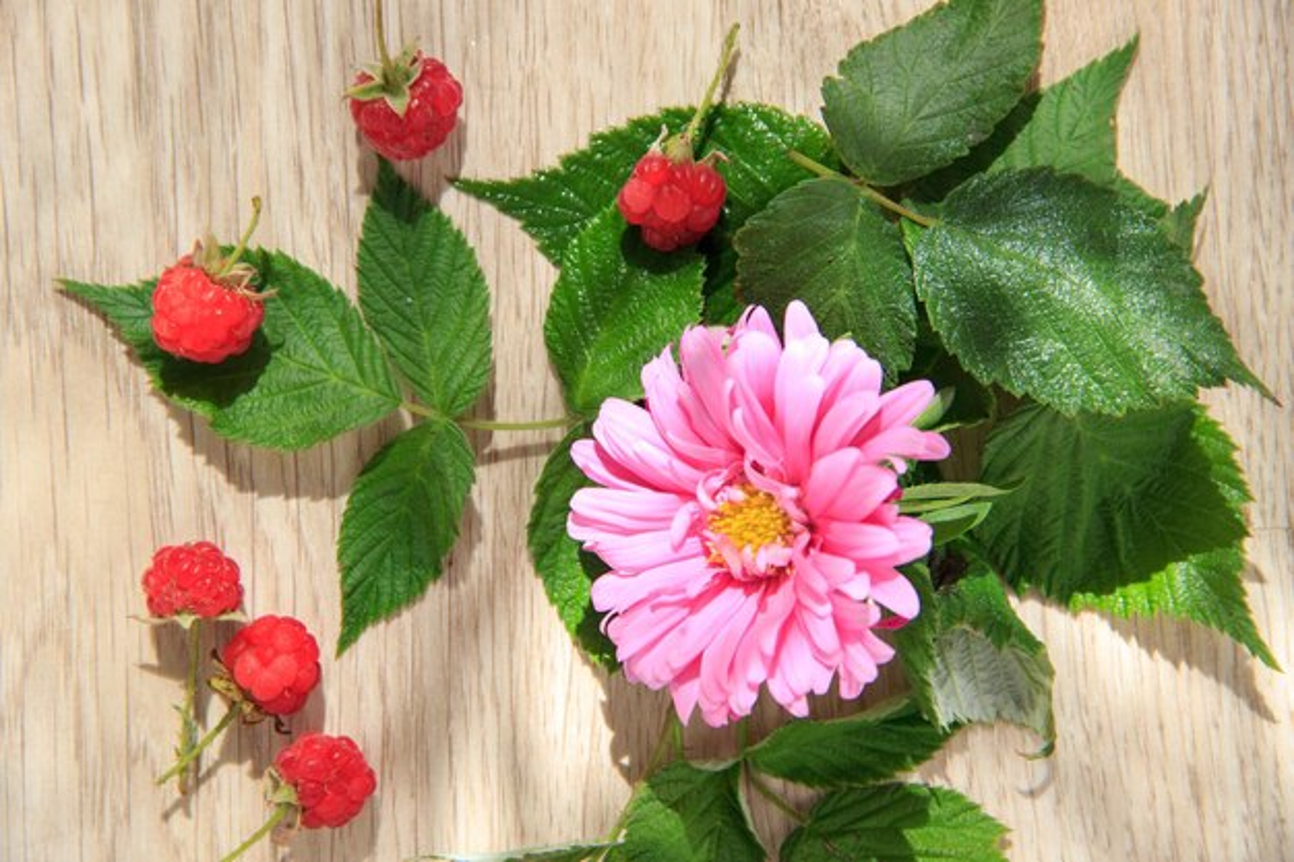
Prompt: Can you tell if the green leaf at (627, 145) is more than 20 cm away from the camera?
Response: yep

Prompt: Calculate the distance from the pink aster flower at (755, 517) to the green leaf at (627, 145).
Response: 7.5 cm

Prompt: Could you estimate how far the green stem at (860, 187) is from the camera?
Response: 37.7 cm

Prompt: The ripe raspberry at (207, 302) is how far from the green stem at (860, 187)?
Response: 10.9 cm

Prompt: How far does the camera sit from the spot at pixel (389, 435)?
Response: 39.5 cm

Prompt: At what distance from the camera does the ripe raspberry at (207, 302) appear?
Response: 36.9 cm

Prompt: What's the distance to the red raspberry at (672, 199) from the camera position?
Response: 36.8 cm

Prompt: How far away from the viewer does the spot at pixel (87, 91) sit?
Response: 39.2 cm

